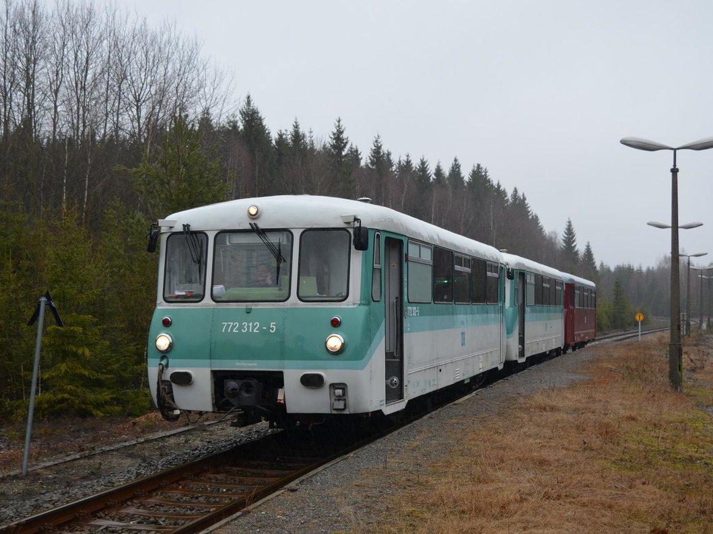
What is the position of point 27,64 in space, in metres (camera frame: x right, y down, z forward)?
(-14.62, -9.01, 34.20)

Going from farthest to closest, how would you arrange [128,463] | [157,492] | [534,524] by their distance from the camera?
1. [128,463]
2. [157,492]
3. [534,524]

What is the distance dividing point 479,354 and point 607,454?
21.4 ft

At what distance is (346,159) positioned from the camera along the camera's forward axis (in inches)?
2499

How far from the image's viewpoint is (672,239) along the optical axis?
18.4m

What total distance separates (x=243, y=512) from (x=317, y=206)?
13.0 feet

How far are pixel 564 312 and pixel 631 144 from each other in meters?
12.7

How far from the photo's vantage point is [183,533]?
633 centimetres

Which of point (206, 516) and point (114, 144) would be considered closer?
point (206, 516)

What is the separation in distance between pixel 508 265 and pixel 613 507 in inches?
520

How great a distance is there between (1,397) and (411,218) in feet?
25.5

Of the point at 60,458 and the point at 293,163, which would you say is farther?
the point at 293,163

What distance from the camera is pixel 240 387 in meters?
9.19

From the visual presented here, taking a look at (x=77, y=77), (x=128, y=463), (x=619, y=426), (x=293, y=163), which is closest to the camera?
(x=128, y=463)

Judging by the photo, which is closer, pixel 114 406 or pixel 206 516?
pixel 206 516

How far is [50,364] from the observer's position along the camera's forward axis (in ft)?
42.6

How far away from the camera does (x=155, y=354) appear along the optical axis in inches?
375

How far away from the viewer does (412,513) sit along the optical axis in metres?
6.81

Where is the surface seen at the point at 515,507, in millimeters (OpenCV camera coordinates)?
(1415, 2143, 6826)

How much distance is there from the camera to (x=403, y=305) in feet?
34.7

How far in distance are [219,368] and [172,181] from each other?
8.26 meters

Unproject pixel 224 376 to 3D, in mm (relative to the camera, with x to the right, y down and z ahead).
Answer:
(-1600, 1327, 9325)

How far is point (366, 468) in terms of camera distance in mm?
8710
